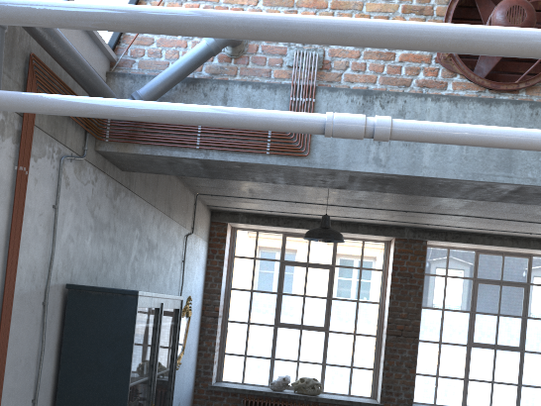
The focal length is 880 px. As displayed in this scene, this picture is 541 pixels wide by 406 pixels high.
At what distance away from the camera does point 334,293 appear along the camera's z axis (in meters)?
16.1

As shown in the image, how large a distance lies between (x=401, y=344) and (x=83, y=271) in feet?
29.6

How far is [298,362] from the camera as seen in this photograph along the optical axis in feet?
52.3

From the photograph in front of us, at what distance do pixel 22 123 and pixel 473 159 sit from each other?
357 centimetres

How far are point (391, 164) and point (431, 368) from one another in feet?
31.2

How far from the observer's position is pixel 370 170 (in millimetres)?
7136

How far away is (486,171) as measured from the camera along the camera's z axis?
23.3 feet

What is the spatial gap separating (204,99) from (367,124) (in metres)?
3.50

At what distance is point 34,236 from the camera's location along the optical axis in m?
5.86

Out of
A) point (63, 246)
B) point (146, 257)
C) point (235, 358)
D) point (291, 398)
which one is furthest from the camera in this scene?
point (235, 358)

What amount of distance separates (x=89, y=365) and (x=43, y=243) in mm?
1076

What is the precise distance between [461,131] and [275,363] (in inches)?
493

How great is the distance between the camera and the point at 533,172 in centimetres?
707

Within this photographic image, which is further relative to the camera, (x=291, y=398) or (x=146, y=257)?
(x=291, y=398)

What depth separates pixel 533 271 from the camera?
1599cm

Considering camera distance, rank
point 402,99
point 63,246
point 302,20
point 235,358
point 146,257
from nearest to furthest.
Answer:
point 302,20 → point 63,246 → point 402,99 → point 146,257 → point 235,358

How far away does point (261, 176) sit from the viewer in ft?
25.9

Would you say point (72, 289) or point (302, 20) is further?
point (72, 289)

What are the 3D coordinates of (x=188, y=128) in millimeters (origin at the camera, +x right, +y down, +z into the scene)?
(-671, -609, 7216)

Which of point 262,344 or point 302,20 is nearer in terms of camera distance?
point 302,20

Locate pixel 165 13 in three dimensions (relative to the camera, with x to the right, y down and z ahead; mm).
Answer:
(-320, -577, 2712)

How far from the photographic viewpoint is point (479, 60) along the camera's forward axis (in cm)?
743

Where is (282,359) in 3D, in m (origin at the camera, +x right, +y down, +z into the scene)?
(0.23, 2.87, 15.95)
